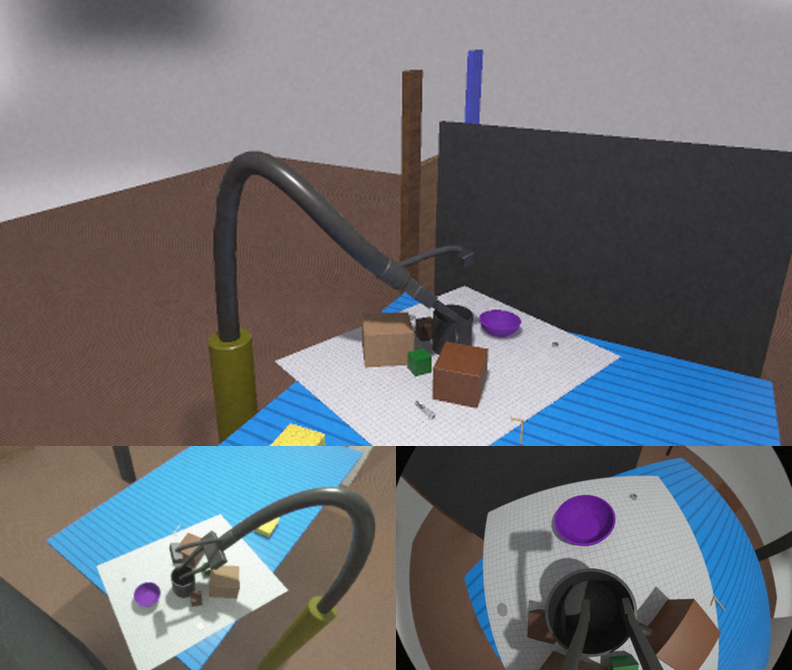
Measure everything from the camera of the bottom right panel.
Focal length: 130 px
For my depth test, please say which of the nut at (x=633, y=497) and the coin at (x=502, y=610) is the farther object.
nut
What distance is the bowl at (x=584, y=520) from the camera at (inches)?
8.6
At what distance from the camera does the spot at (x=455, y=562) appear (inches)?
41.4
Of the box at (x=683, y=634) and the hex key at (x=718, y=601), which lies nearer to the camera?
box
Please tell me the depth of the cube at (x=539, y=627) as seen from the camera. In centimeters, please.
13.8
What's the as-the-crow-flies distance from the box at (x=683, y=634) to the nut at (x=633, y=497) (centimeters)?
24.8
